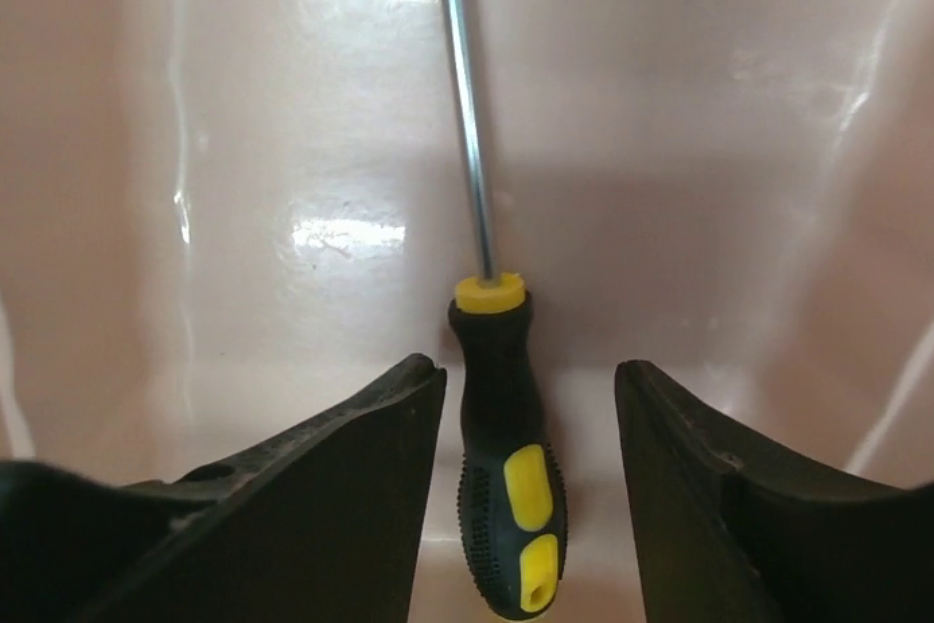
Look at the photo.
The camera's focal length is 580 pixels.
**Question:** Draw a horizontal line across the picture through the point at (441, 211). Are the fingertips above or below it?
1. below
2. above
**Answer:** 1

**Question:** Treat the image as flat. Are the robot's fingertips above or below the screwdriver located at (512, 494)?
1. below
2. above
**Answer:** 2

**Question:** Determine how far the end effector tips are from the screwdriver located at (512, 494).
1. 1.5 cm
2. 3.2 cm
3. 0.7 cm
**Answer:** 2

